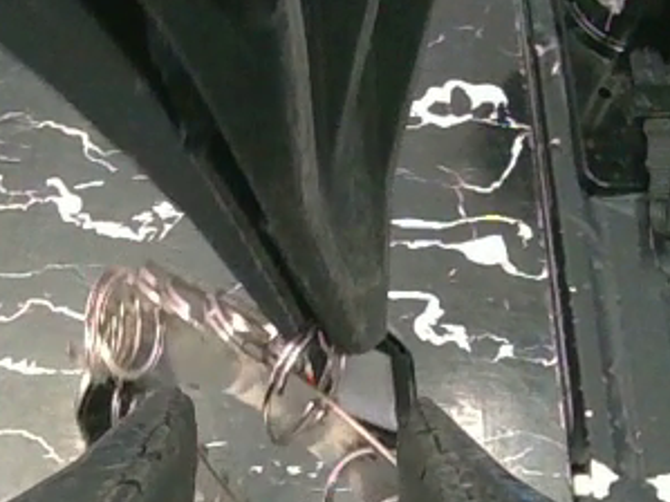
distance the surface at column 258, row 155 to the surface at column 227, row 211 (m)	0.013
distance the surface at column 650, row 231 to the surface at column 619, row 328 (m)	0.049
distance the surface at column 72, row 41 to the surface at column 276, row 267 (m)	0.048
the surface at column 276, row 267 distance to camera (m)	0.145
